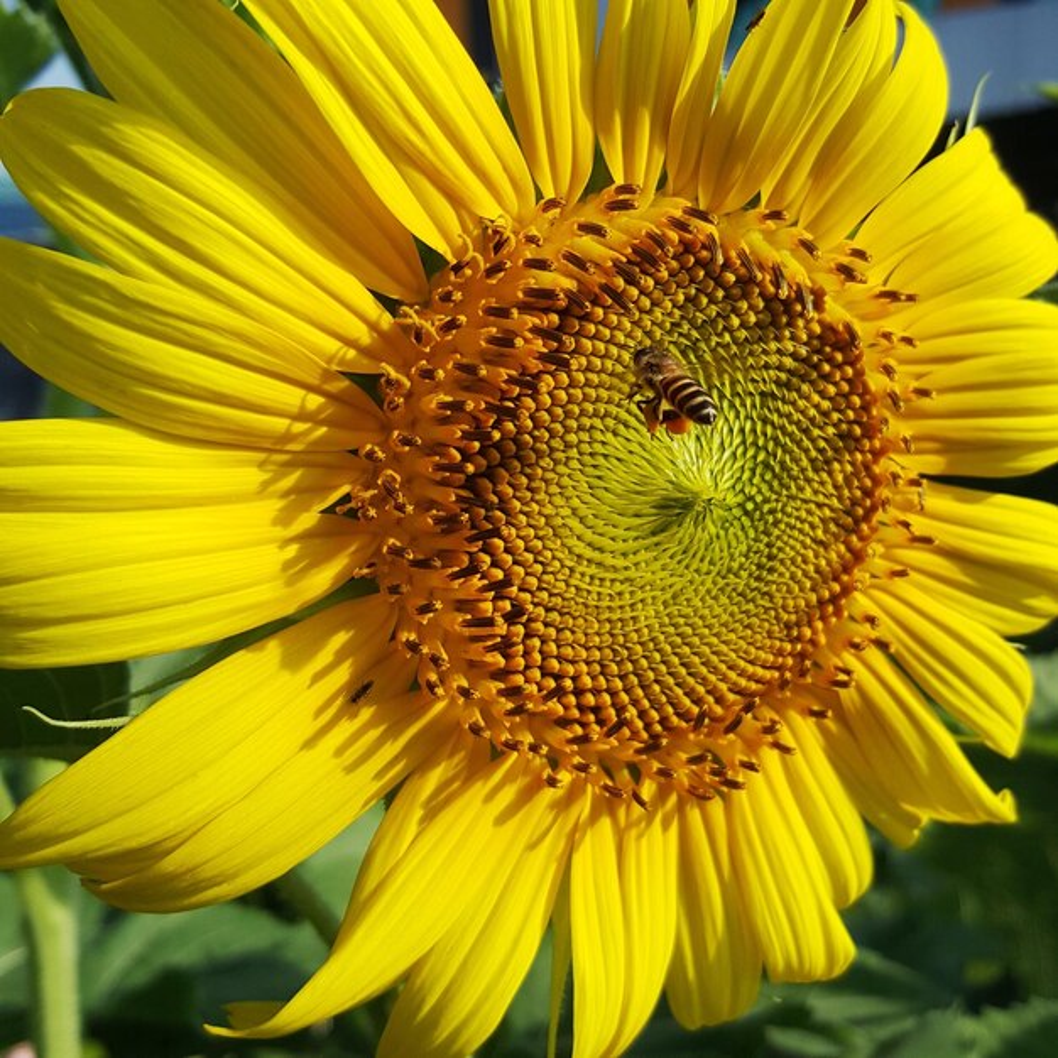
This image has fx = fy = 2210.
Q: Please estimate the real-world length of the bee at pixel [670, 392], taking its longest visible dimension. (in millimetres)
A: 11 mm
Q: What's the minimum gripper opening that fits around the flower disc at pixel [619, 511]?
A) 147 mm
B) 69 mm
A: B
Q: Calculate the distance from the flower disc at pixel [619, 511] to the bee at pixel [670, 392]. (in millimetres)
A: 16 mm
